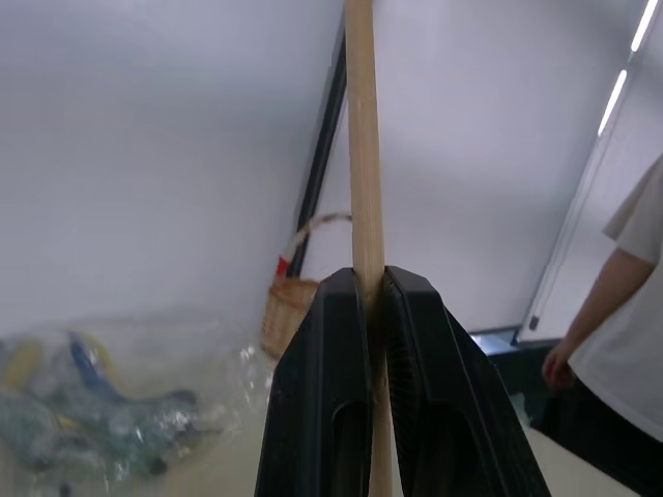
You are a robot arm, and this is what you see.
camera range to the spot at pixel (x=169, y=425): 40.3 centimetres
greater camera distance (the spot at pixel (x=87, y=465), the person): the person
